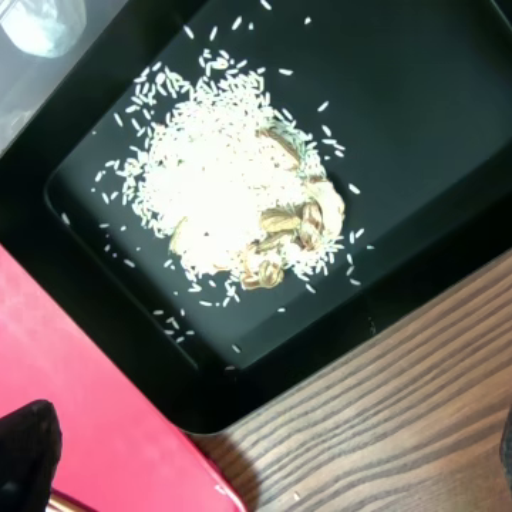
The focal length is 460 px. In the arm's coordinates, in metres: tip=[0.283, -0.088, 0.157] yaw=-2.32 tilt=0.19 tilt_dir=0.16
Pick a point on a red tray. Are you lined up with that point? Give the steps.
Red tray: pixel (43, 384)
Going straight down, the gripper lands at: (327, 230)
Offset right in the picture ~ -0.196 m
Offset up in the picture ~ -0.126 m
Picture right, in the arm's axes = (cos(yaw), sin(yaw)) = (cos(-2.32), sin(-2.32)) = (-0.681, -0.732)
Picture up, in the arm's axes = (-sin(yaw), cos(yaw)) = (0.732, -0.681)
Move = offset right * picture right + offset up * picture up = -0.196 * (-0.681, -0.732) + (-0.126) * (0.732, -0.681) = (0.041, 0.229) m
Target = tip + move = (0.283, -0.088) + (0.041, 0.229) = (0.324, 0.141) m
Length of the move = sqrt(0.041**2 + 0.229**2) = 0.233 m
Lined up (within 0.02 m)? 0.233 >= 0.02, so no
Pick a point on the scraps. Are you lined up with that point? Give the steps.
Scraps: pixel (235, 192)
Going straight down, the gripper lands at: (327, 230)
Offset right in the picture ~ -0.050 m
Offset up in the picture ~ 0.018 m
Picture right, in the arm's axes = (cos(yaw), sin(yaw)) = (cos(-2.32), sin(-2.32)) = (-0.681, -0.732)
Picture up, in the arm's axes = (-sin(yaw), cos(yaw)) = (0.732, -0.681)
Move = offset right * picture right + offset up * picture up = -0.050 * (-0.681, -0.732) + 0.018 * (0.732, -0.681) = (0.047, 0.024) m
Target = tip + move = (0.283, -0.088) + (0.047, 0.024) = (0.330, -0.064) m
Length of the move = sqrt(0.047**2 + 0.024**2) = 0.053 m
Lined up (within 0.02 m)? 0.053 >= 0.02, so no
